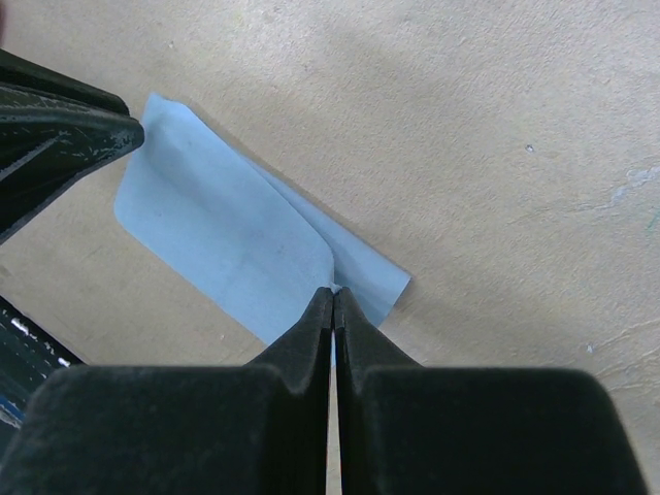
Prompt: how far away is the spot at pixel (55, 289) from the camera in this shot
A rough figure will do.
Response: Approximately 9in.

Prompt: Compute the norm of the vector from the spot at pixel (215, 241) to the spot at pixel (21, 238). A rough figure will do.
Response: 5in or so.

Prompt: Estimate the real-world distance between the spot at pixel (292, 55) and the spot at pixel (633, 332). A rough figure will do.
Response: Around 7in, point to point.

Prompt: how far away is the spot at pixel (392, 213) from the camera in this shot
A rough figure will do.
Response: 6in.

